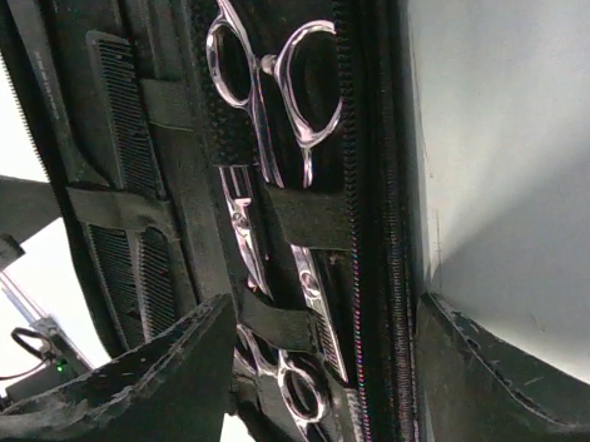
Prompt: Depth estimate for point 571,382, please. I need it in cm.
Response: 8.0 centimetres

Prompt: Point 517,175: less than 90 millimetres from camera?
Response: no

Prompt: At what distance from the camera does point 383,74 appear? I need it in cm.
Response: 12.1 centimetres

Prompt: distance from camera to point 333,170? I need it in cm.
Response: 14.0 centimetres

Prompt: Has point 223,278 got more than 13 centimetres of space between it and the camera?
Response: yes

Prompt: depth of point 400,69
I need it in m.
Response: 0.124 metres

